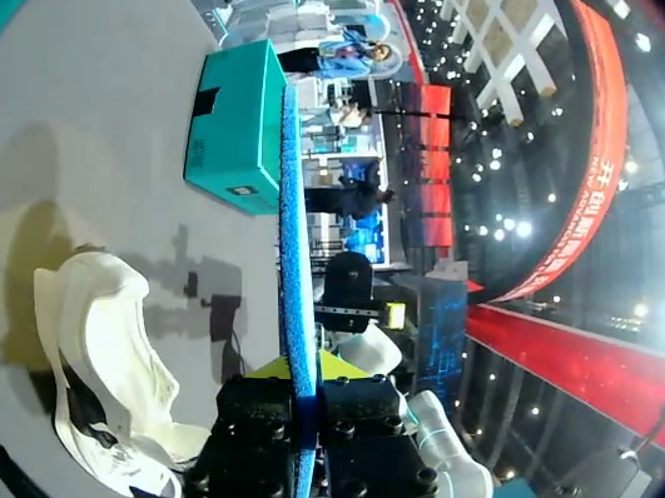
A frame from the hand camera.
The estimated depth of the spot at (497, 189) from the camera is 438 centimetres.
The estimated depth of the spot at (153, 348) from the camera is 29 centimetres.
The estimated depth of the spot at (150, 235) from the camera is 31 centimetres.
The estimated depth of the spot at (516, 288) from the camera is 379 centimetres.
The estimated depth of the spot at (531, 258) from the camera is 356 centimetres.
